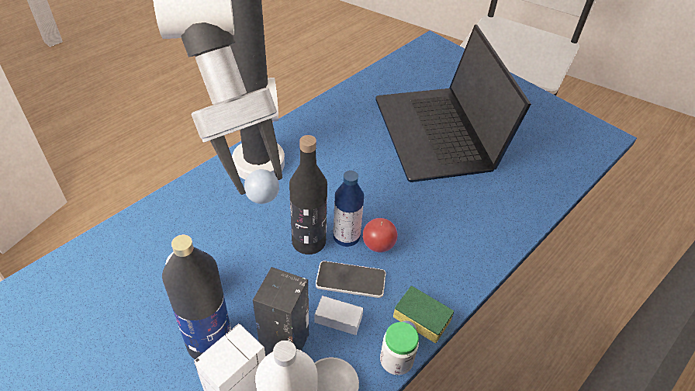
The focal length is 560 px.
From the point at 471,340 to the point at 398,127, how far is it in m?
0.87

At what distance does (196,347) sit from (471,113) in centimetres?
93.3

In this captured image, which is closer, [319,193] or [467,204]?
[319,193]

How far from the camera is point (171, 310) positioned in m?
1.12

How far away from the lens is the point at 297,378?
29.99 inches

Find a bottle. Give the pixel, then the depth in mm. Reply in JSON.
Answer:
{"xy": [348, 210], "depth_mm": 1158}

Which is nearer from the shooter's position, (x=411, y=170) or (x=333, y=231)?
(x=333, y=231)

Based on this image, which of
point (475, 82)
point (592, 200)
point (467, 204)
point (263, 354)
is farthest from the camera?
point (592, 200)

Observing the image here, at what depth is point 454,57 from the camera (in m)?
1.76

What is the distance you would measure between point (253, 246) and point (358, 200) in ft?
0.87

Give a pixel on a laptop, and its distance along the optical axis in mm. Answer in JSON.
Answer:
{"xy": [457, 118], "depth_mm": 1546}

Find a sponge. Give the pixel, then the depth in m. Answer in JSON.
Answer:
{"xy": [423, 313], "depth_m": 1.101}

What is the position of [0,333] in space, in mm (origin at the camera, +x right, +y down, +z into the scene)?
(-662, 264, 1073)

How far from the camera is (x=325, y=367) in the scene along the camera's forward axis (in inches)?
41.22

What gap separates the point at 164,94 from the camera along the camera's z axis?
109.59 inches

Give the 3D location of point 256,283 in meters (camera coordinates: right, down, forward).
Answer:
(-0.190, 0.184, 1.174)

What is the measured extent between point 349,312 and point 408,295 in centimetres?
12.4

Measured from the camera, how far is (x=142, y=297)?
3.739 feet

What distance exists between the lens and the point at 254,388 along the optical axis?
95.8cm

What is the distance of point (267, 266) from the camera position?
1204mm
